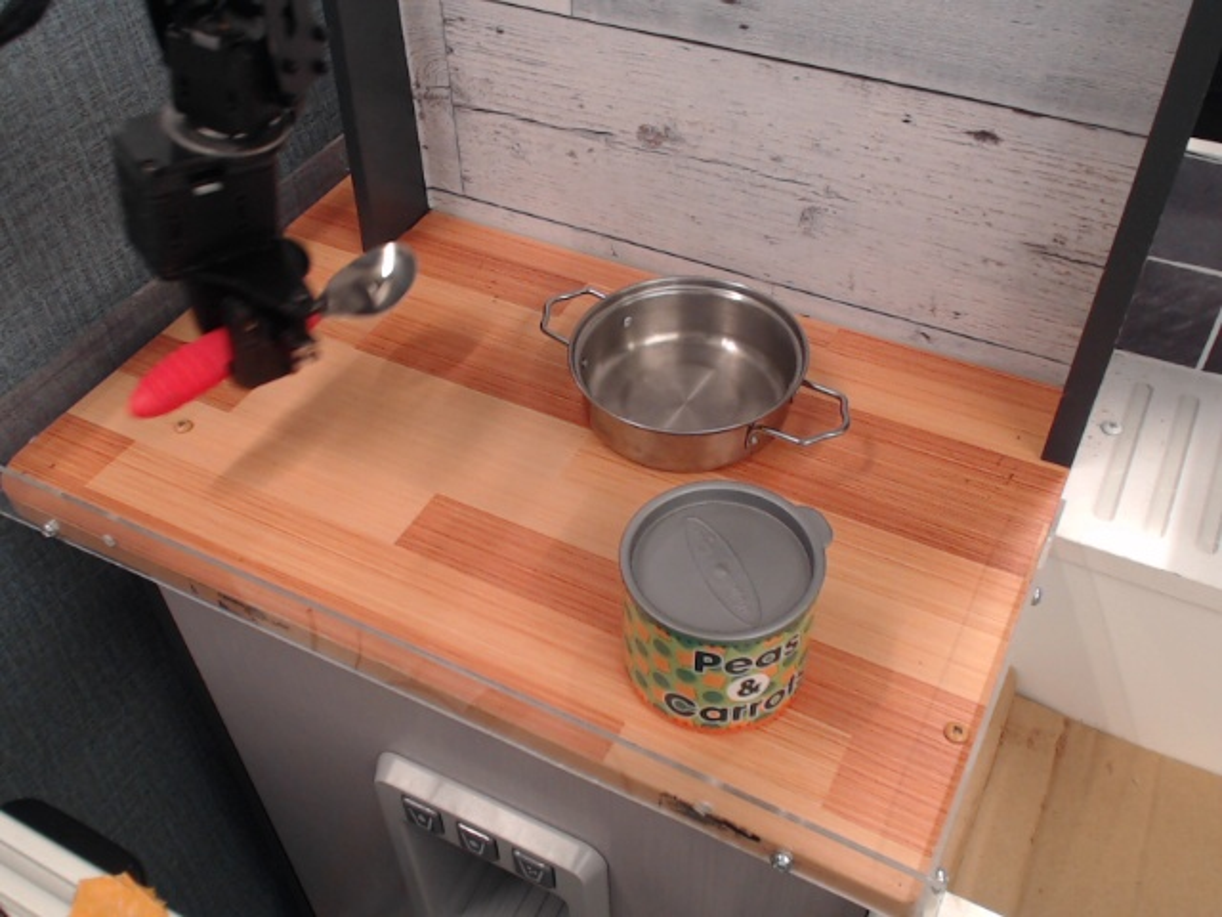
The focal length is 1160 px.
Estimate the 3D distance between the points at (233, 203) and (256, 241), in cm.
2.0
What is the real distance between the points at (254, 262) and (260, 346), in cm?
4.4
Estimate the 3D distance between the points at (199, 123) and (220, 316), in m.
0.102
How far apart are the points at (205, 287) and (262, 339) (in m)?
0.043
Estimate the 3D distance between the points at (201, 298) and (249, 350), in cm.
4.3
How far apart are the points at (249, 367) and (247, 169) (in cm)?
8.0
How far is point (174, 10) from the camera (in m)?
0.378
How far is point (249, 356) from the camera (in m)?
0.436
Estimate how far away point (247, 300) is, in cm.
42.2
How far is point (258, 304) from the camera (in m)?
0.421
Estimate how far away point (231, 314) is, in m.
0.424
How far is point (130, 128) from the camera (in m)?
0.384
